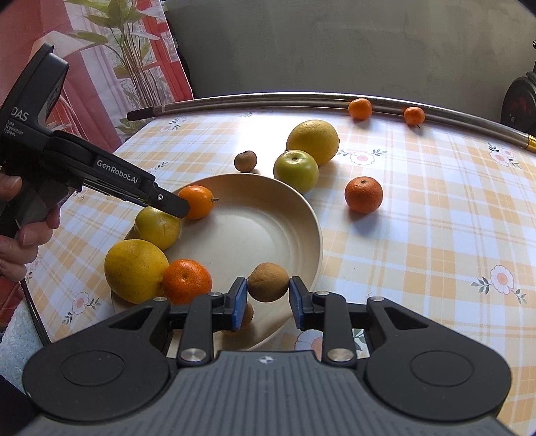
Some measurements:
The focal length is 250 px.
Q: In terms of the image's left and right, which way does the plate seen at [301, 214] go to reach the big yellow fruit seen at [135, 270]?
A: Left
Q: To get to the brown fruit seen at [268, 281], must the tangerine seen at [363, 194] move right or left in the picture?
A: Left
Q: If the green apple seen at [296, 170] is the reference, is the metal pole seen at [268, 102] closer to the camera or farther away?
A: Farther
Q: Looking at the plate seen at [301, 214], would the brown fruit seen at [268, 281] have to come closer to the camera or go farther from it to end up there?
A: Farther
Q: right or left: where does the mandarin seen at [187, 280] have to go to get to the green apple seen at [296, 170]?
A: Right
